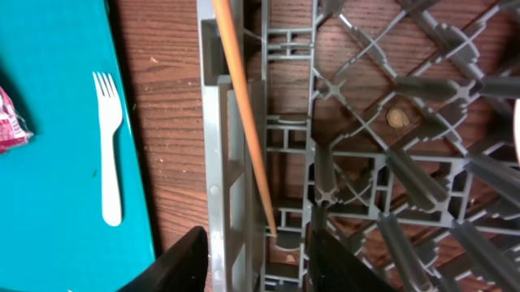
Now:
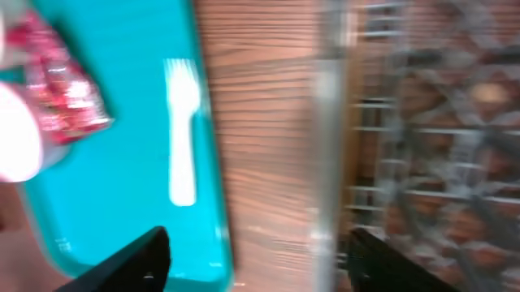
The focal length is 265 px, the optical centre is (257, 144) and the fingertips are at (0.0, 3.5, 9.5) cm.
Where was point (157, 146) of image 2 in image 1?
[82, 163]
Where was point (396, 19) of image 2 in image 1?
[303, 45]
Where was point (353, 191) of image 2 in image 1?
[280, 212]
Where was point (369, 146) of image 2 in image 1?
[294, 167]
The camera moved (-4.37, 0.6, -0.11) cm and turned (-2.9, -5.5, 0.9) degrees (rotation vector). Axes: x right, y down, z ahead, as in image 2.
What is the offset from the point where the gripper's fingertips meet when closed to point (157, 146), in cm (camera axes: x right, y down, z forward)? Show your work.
In image 1: (82, 163)
Lens distortion: small
Without the rotation = (82, 163) rotated by (2.9, 5.5, -0.9) degrees = (117, 151)
Parallax in x = 117 - 157 = -40 px
Pixels from centre = 117 - 257 = -140 px
Depth = (focal length * move right - pixels from centre * move ahead) / parallax = (265 * (-4.37) - (-140) * (-0.11)) / (-40) = (-1158.05 - 15.4) / (-40) = -1173.45 / (-40) = 29.3 cm
Right of the camera = (x - centre x) * depth / focal length = (157 - 257) * 29.3 / 265 = -11.1 cm
Down from the camera = (y - centre y) * depth / focal length = (146 - 144) * 29.3 / 265 = 0.2 cm
Offset = (right, down, depth) - fingertips = (-11.1, 0.2, 29.3) - (0.0, 3.5, 9.5) = (-11.1, -3.3, 19.8) cm
Would the fingertips close on that exact spot? no
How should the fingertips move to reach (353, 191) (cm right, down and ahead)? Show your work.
In image 1: (280, 212)
Lens distortion: small
Without the rotation = (280, 212) rotated by (2.9, 5.5, -0.9) degrees = (306, 198)
Parallax in x = 306 - 353 = -47 px
Pixels from centre = 306 - 257 = 49 px
Depth = (focal length * move right - pixels from centre * move ahead) / parallax = (265 * (-4.37) - 49 * (-0.11)) / (-47) = (-1158.05 - (-5.39)) / (-47) = -1152.66 / (-47) = 24.5 cm
Right of the camera = (x - centre x) * depth / focal length = (353 - 257) * 24.5 / 265 = 8.9 cm
Down from the camera = (y - centre y) * depth / focal length = (191 - 144) * 24.5 / 265 = 4.3 cm
Offset = (right, down, depth) - fingertips = (8.9, 4.3, 24.5) - (0.0, 3.5, 9.5) = (8.9, 0.8, 15.0) cm
Would the fingertips close on that exact spot? no
